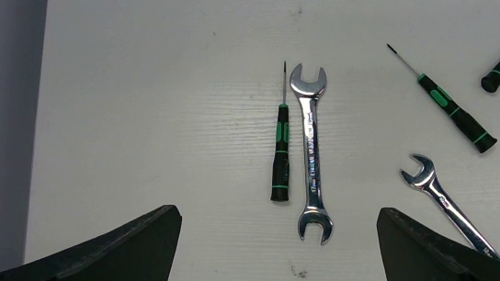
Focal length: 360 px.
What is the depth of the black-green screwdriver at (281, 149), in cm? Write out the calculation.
Real size ≈ 14.3 cm
Opposite edges: (279, 201), (285, 64)
Size in the image = √((285 - 279)² + (201 - 64)²) = 137 px
Depth = focal length · real size / size in the image = 360 · 14.3 / 137 = 37.6 cm
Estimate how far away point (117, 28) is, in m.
0.391
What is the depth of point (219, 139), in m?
0.366
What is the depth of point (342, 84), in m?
0.367
